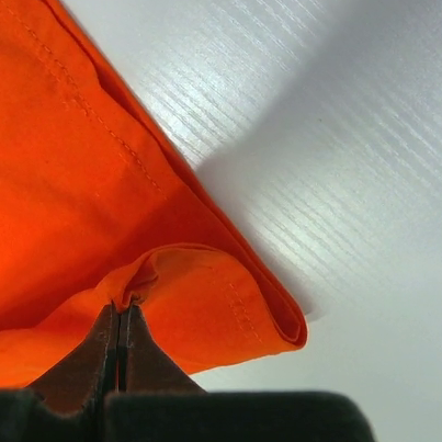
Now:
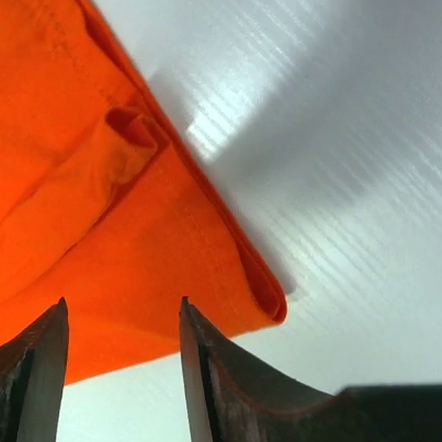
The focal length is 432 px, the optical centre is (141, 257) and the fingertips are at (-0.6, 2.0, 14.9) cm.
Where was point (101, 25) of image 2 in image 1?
[113, 77]
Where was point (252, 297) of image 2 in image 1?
[274, 324]
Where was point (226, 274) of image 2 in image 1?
[248, 307]
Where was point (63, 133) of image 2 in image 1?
[77, 176]
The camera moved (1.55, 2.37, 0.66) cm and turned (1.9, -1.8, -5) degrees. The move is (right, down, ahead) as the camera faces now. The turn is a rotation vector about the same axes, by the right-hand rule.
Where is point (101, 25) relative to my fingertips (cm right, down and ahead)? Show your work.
Same point in image 1: (113, 77)
Lens distortion: small
Without the rotation = (113, 77) rotated by (-1.9, 1.8, 5) degrees = (142, 93)
Shift in y = 93 - 25 = 68 px
Pixels from centre = 93 - 257 = -164 px
Depth = (focal length * move down - pixels from centre * move ahead) / shift = (432 * 2.37 - (-164) * 0.66) / 68 = (1023.84 - (-108.24)) / 68 = 1132.08 / 68 = 16.6 cm
Right of the camera = (x - centre x) * depth / focal length = (101 - 141) * 16.6 / 432 = -1.5 cm
Down from the camera = (y - centre y) * depth / focal length = (25 - 257) * 16.6 / 432 = -8.9 cm
From the fingertips = (right, down, depth) - fingertips = (-1.5, -8.9, 16.6) - (-0.6, 2.0, 14.9) = (-0.9, -10.9, 1.7) cm
Would closing now pinch that exact spot? no
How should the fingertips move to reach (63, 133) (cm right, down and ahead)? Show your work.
Same point in image 1: (77, 176)
Lens distortion: small
Without the rotation = (77, 176) rotated by (-1.9, 1.8, 5) degrees = (98, 186)
Shift in y = 186 - 133 = 53 px
Pixels from centre = 186 - 257 = -71 px
Depth = (focal length * move down - pixels from centre * move ahead) / shift = (432 * 2.37 - (-71) * 0.66) / 53 = (1023.84 - (-46.86)) / 53 = 1070.7 / 53 = 20.2 cm
Right of the camera = (x - centre x) * depth / focal length = (63 - 141) * 20.2 / 432 = -3.6 cm
Down from the camera = (y - centre y) * depth / focal length = (133 - 257) * 20.2 / 432 = -5.8 cm
From the fingertips = (right, down, depth) - fingertips = (-3.6, -5.8, 20.2) - (-0.6, 2.0, 14.9) = (-3.0, -7.8, 5.3) cm
Would closing now pinch that exact spot? no
